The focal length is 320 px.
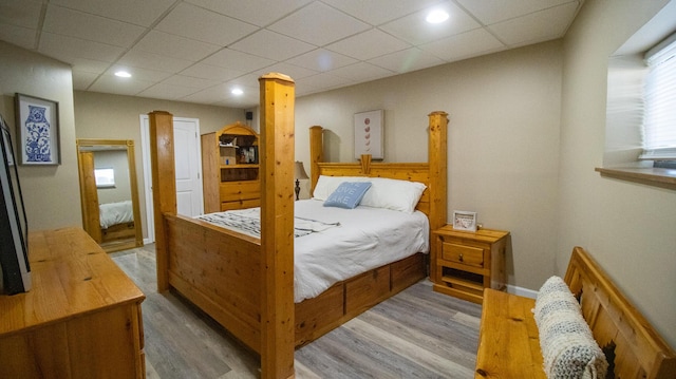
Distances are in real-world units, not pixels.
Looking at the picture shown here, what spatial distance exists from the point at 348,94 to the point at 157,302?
10.8 feet

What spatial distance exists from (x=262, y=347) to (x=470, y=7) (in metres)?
2.53

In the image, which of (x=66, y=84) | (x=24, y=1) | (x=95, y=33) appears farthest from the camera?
(x=66, y=84)

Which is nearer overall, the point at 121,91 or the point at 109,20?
the point at 109,20

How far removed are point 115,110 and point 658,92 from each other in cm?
580

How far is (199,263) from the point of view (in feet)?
8.73

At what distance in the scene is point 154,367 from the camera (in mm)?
2039

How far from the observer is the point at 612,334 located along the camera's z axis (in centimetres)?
116

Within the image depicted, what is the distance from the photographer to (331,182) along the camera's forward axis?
4.21m

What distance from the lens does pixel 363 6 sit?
2.07m

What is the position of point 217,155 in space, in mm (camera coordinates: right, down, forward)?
(-1881, -526, 4902)

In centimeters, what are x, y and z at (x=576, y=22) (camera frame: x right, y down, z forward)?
(169, -119, 224)

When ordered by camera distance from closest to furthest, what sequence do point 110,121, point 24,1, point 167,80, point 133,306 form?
1. point 133,306
2. point 24,1
3. point 167,80
4. point 110,121

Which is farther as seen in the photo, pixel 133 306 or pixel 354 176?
pixel 354 176

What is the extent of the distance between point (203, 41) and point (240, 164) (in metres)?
2.92

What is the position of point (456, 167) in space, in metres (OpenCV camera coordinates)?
(1.26, -0.24, 3.35)

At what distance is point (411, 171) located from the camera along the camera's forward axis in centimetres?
362

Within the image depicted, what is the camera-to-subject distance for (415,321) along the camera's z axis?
101 inches

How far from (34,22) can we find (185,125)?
3.14 metres

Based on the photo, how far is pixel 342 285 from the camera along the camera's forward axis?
251cm

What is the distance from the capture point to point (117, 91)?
14.7 ft

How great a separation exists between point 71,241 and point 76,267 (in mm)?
535

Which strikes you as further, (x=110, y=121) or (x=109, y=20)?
(x=110, y=121)
